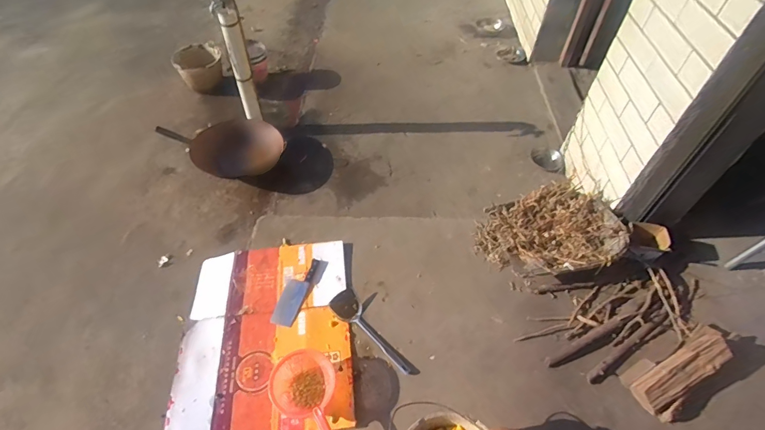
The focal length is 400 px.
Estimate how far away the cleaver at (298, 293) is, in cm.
151.7
